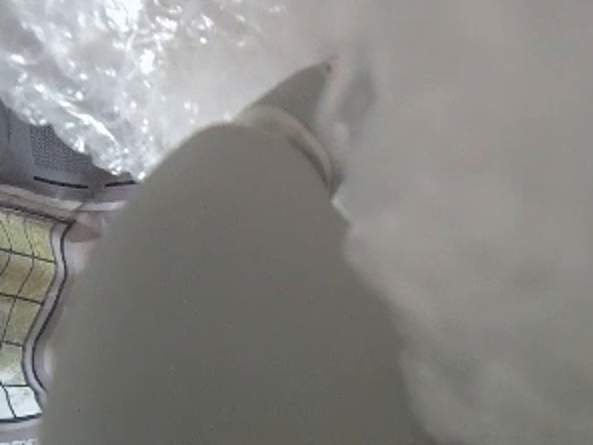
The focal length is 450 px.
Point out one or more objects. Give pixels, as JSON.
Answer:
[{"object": "wrap", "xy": [563, 171]}]

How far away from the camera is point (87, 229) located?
836 millimetres

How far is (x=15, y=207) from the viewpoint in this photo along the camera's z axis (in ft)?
2.889

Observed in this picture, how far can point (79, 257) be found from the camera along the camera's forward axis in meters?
0.832

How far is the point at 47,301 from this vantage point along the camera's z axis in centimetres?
83.0
